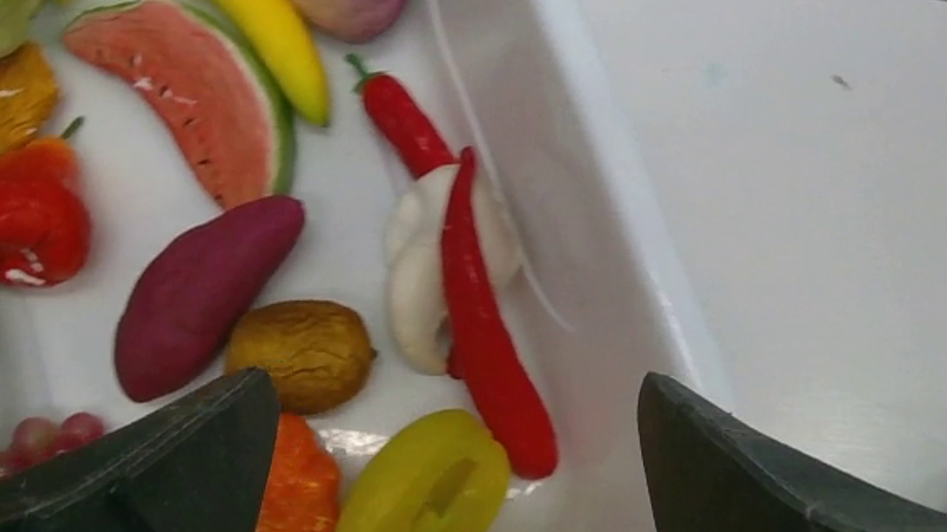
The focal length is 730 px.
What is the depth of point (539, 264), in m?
0.336
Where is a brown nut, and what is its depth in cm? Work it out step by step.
Position in the image: (301, 353)
Opposite edges: (225, 358), (373, 358)
Apparent size = 373 - 225 = 148 px
True size: about 6.5 cm
Depth = focal length * true size / apparent size = 730 * 6.5 / 148 = 32.1 cm
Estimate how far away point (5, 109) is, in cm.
34.7
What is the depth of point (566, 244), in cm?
30.1
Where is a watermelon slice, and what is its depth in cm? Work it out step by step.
Position in the image: (193, 86)
Opposite edges: (113, 3), (288, 182)
Apparent size = sqrt((288 - 113)^2 + (182 - 3)^2) = 250 px
True size: about 12.9 cm
Depth = focal length * true size / apparent size = 730 * 12.9 / 250 = 37.7 cm
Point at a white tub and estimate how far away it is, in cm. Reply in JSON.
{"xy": [578, 230], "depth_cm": 28.4}
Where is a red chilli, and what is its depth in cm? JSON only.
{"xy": [487, 321], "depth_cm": 32.2}
